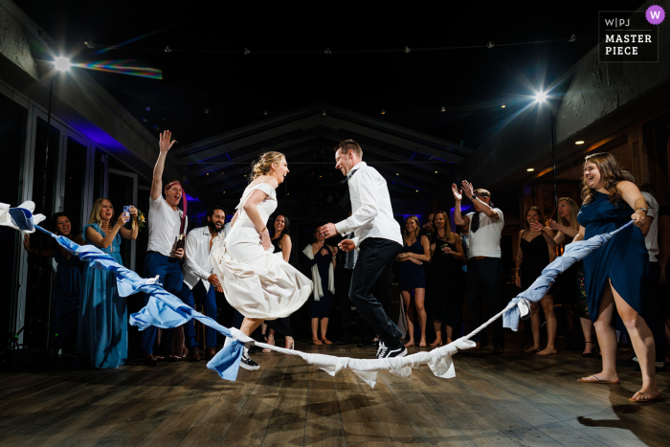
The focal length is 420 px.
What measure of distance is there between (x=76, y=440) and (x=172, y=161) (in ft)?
22.9

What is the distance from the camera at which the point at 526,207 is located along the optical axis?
282 inches

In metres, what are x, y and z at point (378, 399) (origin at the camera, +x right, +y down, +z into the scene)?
(0.25, 1.00, 2.37)

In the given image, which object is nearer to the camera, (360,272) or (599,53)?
(360,272)

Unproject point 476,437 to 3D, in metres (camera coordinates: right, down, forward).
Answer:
(0.58, 0.88, 1.72)

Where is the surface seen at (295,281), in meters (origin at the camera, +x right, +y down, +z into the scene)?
(-0.27, 0.40, 2.90)

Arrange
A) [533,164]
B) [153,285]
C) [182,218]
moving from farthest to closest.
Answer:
1. [533,164]
2. [182,218]
3. [153,285]

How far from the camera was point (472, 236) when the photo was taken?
448cm

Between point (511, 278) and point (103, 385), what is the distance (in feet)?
17.9

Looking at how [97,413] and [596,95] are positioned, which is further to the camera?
[596,95]

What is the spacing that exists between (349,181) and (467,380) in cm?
161

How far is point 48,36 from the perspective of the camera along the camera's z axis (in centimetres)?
421

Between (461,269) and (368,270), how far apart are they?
105 inches

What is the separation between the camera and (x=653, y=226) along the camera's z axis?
3.51m

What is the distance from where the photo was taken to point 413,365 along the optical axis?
2.06 meters

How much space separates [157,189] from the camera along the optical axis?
3719mm

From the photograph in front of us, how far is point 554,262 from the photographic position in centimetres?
224

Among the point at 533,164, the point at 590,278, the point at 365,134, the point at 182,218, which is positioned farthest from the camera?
the point at 365,134

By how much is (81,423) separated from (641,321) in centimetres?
293

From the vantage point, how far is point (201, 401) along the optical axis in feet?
7.70

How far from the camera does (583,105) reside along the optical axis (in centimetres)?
480

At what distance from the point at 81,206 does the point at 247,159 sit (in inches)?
158
